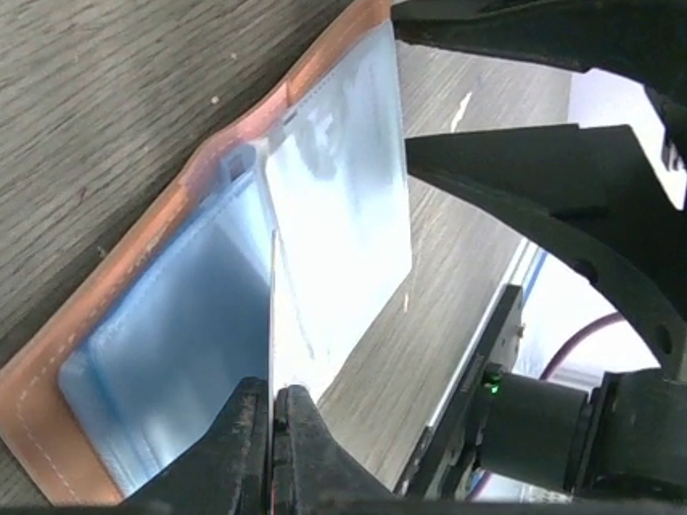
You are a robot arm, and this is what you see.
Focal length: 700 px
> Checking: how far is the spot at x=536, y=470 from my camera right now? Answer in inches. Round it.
16 inches
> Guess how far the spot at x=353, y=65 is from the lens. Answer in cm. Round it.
19 centimeters
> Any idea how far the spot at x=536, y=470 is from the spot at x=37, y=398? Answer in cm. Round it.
34 centimeters
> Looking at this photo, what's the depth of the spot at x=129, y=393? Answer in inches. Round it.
5 inches
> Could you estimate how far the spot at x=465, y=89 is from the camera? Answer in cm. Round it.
32 centimeters
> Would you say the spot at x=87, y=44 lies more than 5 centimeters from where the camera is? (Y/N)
Y
